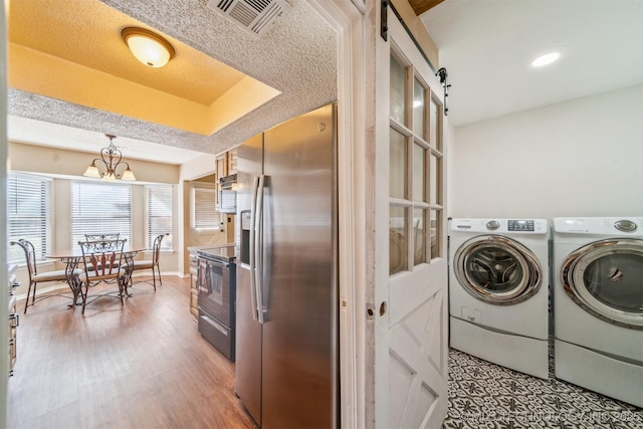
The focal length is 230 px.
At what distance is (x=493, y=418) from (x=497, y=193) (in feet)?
6.88

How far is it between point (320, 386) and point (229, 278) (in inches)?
53.1

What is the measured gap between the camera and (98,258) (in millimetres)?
3445

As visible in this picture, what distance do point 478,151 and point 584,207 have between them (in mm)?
1066

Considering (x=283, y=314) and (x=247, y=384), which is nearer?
(x=283, y=314)

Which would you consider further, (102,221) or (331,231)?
(102,221)

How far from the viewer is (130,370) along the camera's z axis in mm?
2043

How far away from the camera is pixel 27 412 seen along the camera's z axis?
5.25 feet

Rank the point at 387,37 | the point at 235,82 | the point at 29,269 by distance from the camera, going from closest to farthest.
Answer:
1. the point at 387,37
2. the point at 235,82
3. the point at 29,269

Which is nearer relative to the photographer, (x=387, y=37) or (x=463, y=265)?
(x=387, y=37)

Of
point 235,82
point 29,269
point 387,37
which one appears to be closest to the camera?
point 387,37

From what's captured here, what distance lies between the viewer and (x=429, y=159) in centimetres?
127

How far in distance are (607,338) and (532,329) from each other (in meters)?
0.40

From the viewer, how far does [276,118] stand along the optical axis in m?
2.26

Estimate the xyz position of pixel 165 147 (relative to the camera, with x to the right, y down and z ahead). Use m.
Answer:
(-2.61, -1.13, 3.90)

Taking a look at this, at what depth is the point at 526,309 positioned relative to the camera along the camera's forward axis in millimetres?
1937

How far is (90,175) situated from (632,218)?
18.6ft

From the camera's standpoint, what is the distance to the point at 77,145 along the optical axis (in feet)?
12.6

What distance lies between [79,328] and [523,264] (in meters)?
4.77

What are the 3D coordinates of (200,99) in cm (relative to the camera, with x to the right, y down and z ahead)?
(-127, -120, 245)

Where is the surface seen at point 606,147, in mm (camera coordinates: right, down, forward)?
(2534, -599, 2076)

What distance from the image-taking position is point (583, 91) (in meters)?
2.06

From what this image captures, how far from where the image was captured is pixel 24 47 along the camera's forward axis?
1.65m
